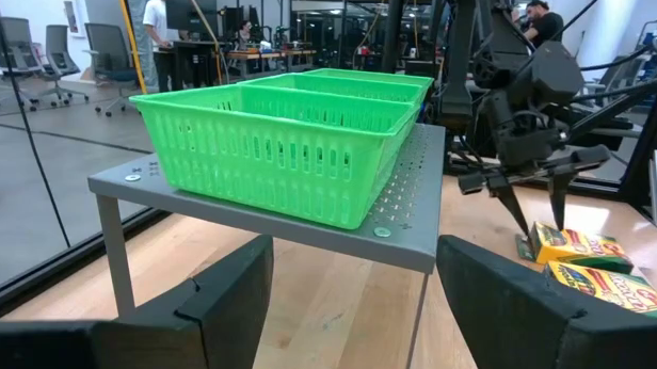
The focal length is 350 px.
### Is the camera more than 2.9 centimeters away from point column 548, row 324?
Yes.

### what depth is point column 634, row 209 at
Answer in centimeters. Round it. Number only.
63

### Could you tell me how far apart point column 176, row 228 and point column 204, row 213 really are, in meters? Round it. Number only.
0.30

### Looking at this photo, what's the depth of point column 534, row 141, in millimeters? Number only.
423

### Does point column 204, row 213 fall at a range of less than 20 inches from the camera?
Yes.

